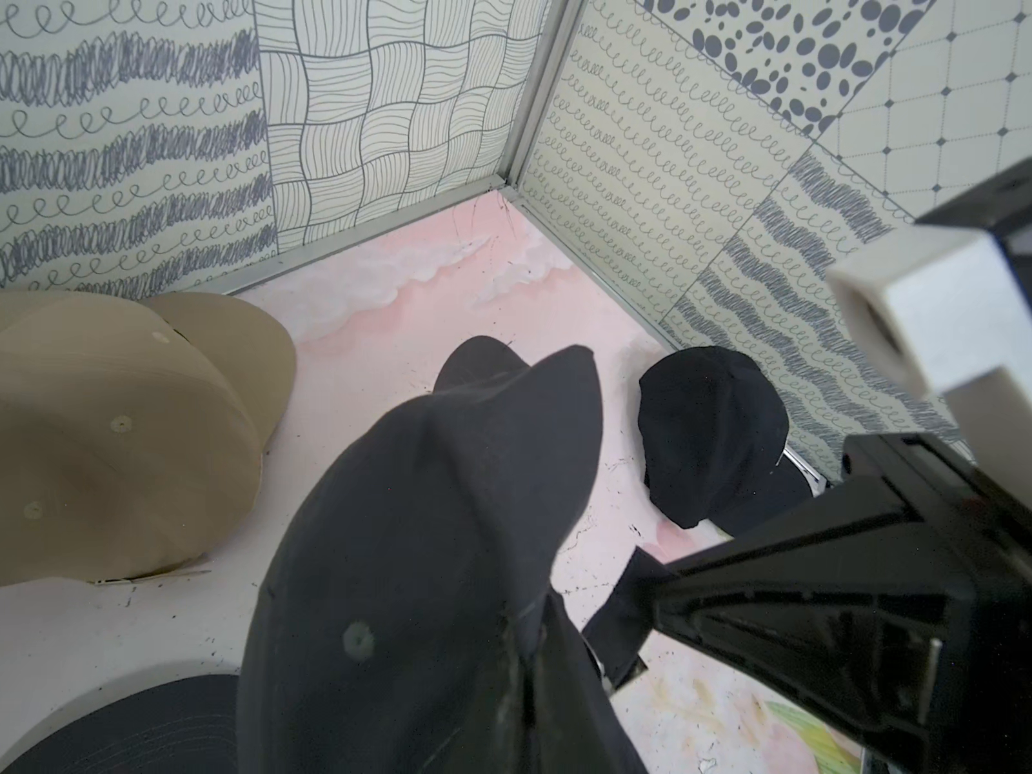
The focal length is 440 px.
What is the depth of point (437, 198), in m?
0.618
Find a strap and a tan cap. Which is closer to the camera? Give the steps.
Strap: at (624, 602), depth ≈ 14.4 cm
Tan cap: at (85, 436), depth ≈ 23.3 cm
Compare the depths: 14.4 < 23.3
Answer: strap
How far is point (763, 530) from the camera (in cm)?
14.2
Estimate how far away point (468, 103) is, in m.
0.552
